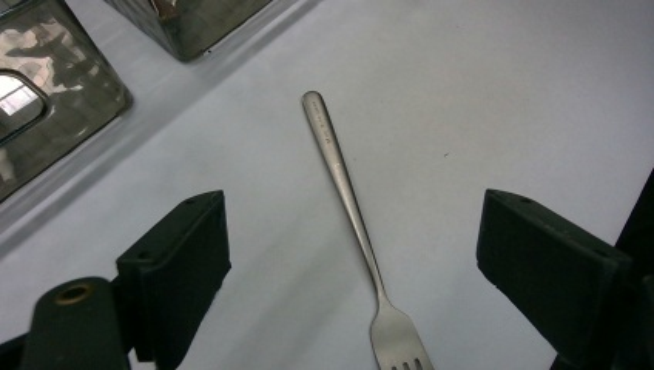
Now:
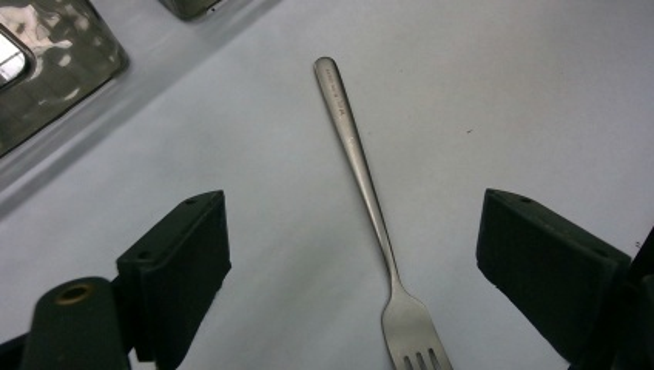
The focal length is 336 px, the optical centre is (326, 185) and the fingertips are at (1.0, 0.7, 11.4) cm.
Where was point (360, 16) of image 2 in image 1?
[343, 52]
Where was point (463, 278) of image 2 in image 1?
[446, 290]
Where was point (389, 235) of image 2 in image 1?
[375, 252]
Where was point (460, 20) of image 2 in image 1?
[434, 54]
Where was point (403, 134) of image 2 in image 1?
[385, 159]
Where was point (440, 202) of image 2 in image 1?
[421, 220]
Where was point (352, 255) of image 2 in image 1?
[340, 272]
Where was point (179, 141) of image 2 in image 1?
[179, 171]
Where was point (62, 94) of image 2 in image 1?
[72, 132]
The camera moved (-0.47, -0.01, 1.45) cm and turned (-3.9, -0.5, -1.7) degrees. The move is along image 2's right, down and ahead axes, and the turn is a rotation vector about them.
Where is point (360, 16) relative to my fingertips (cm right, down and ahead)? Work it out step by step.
In image 1: (343, 52)
Lens distortion: small, but the shift is too small to rely on once the turn is undone
Depth by eye ~ 20.1 cm
Right of the camera = (x - centre x) * depth / focal length = (360 - 326) * 20.1 / 336 = 2.0 cm
Down from the camera = (y - centre y) * depth / focal length = (16 - 185) * 20.1 / 336 = -10.1 cm
From the fingertips = (right, down, depth) - fingertips = (2.0, -10.1, 20.1) - (1.0, 0.7, 11.4) = (1.0, -10.8, 8.7) cm
Between the fingers? no
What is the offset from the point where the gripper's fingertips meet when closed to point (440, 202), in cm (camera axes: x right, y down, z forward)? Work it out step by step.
In image 1: (421, 220)
Lens distortion: small
Without the rotation = (421, 220) rotated by (3.9, 0.5, 1.7) degrees = (423, 200)
Disparity in x = 423 - 440 = -17 px
Pixels from centre = 423 - 326 = 97 px
Depth = (focal length * move right - pixels from centre * move ahead) / disparity = (336 * (-0.47) - 97 * 1.45) / (-17) = (-157.92 - 140.65) / (-17) = -298.57 / (-17) = 17.6 cm
Right of the camera = (x - centre x) * depth / focal length = (440 - 326) * 17.6 / 336 = 6.0 cm
Down from the camera = (y - centre y) * depth / focal length = (202 - 185) * 17.6 / 336 = 0.9 cm
From the fingertips = (right, down, depth) - fingertips = (6.0, 0.9, 17.6) - (1.0, 0.7, 11.4) = (5.0, 0.2, 6.2) cm
Between the fingers? no
